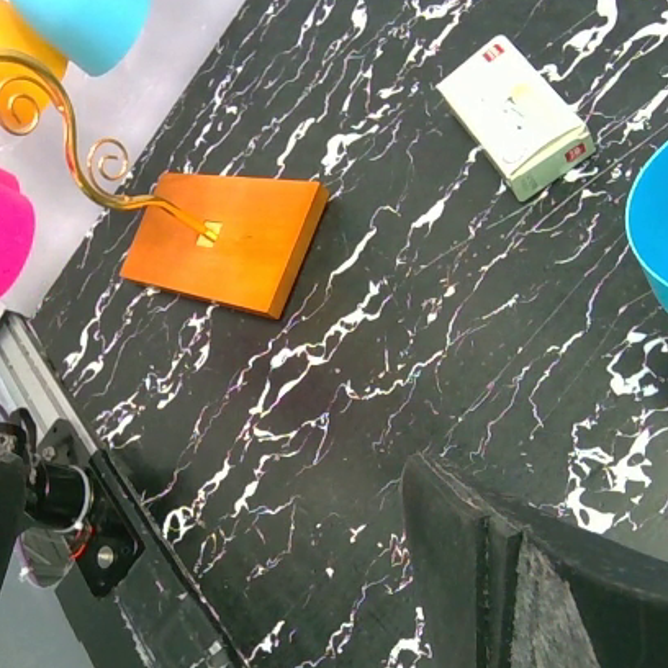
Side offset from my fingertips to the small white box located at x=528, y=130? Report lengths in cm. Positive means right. 19.8
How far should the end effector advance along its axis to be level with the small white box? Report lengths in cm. 31.3
